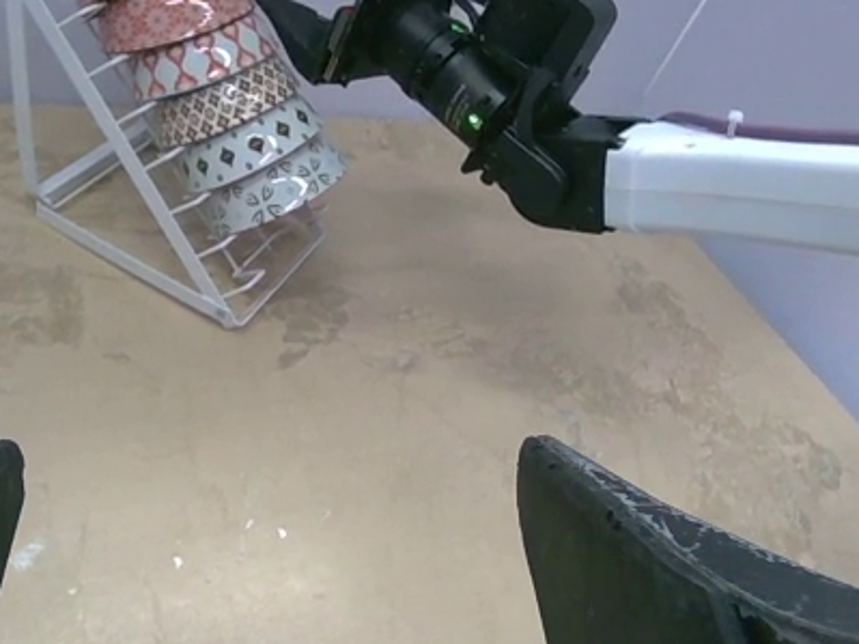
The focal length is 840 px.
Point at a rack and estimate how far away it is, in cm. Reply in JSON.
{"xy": [229, 276], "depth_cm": 68.3}
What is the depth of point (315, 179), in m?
0.601
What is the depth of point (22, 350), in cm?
57.7
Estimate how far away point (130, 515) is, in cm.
51.4
